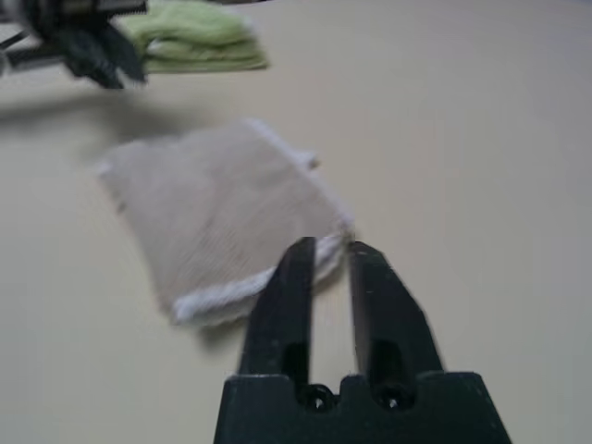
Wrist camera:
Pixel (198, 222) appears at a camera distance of 25 cm.
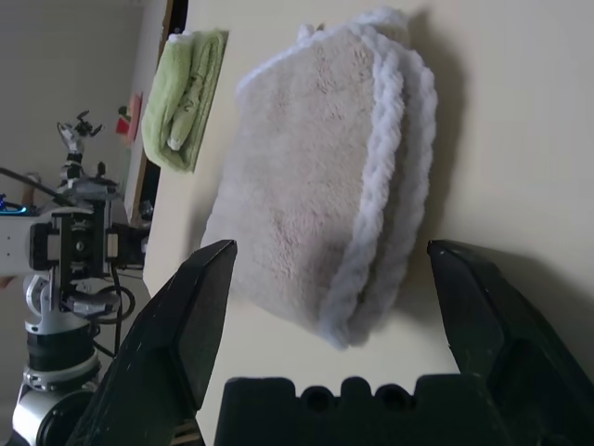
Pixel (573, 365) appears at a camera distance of 7 cm.
